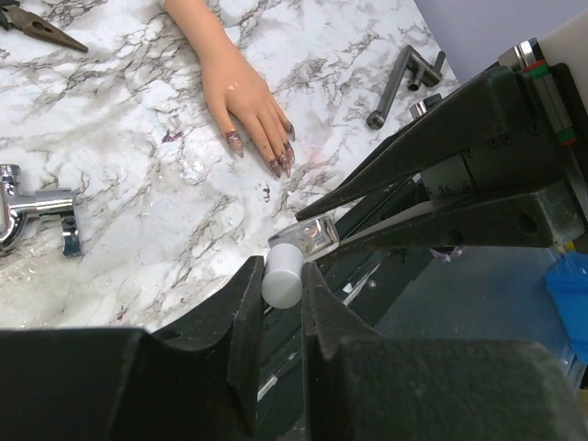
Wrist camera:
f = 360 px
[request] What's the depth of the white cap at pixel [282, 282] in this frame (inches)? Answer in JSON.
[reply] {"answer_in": 5.0}
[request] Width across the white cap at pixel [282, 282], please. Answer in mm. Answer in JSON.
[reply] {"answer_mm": 13}
